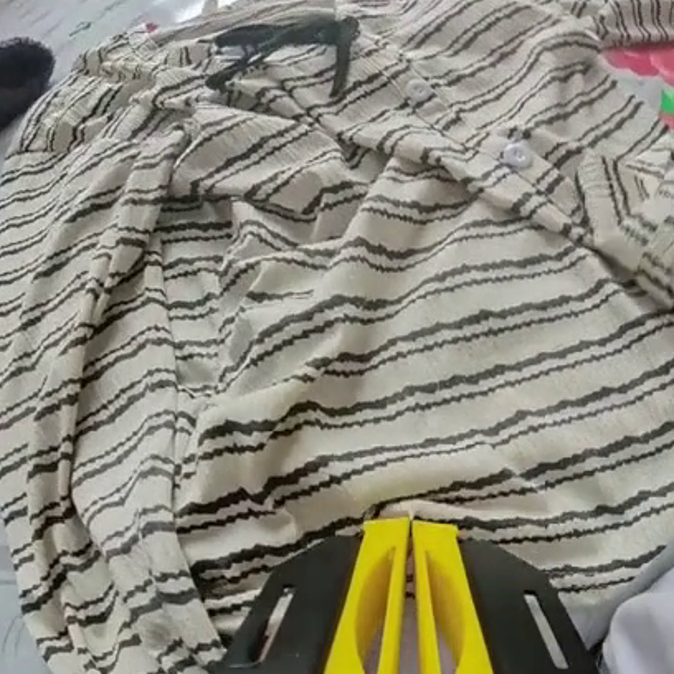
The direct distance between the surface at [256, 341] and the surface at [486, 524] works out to 14.3cm.
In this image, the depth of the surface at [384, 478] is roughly 20.4cm.
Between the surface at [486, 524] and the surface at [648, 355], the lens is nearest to the surface at [486, 524].
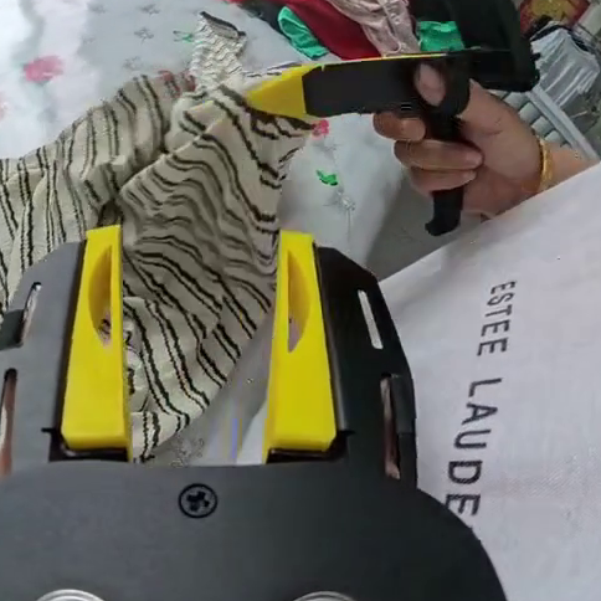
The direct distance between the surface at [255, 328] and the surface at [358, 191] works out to 32.4cm.
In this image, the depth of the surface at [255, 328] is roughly 40.3cm.
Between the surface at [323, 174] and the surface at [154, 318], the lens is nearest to the surface at [154, 318].
